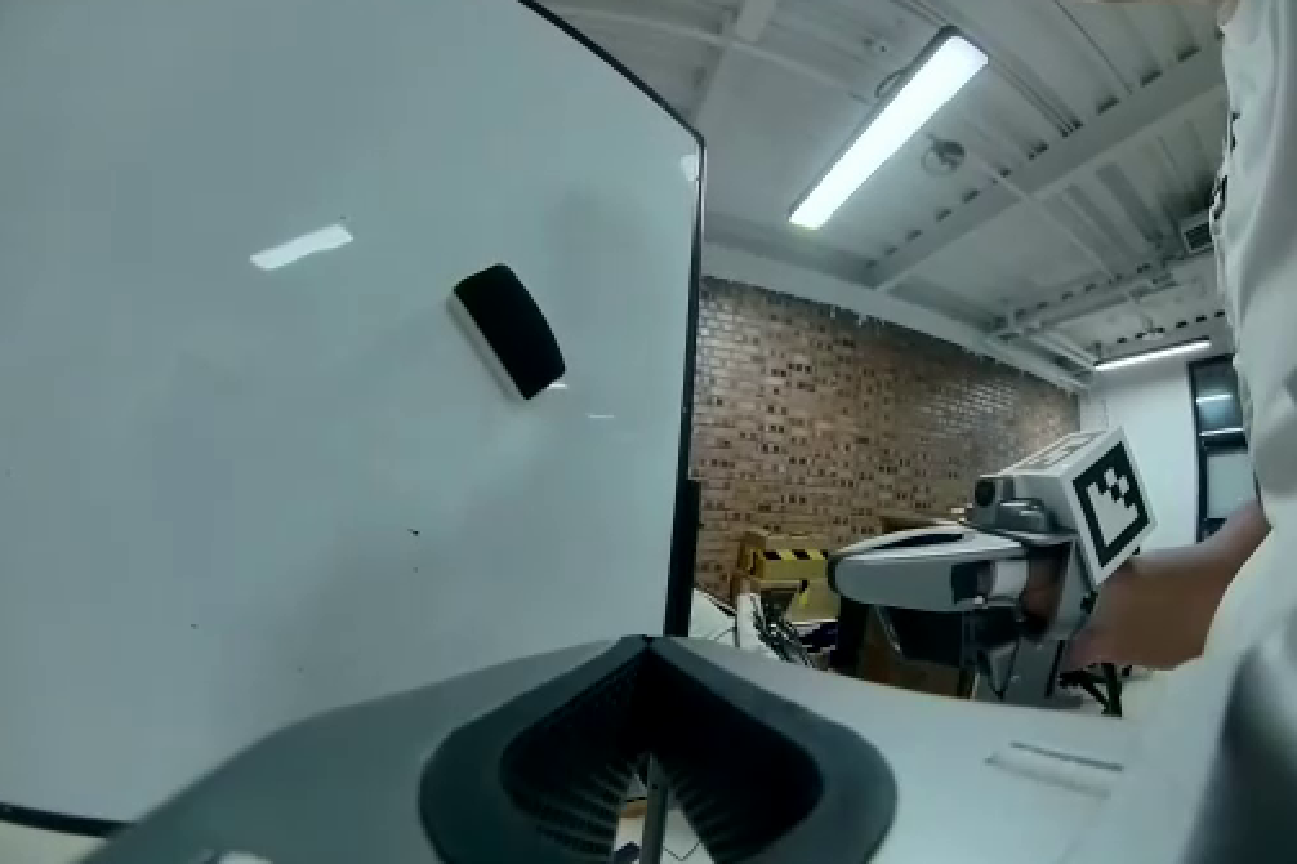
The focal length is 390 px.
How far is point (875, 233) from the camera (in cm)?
223.4
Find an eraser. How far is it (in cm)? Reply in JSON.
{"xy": [506, 328], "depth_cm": 30.5}
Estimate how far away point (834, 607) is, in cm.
197.2
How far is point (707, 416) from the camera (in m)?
2.317
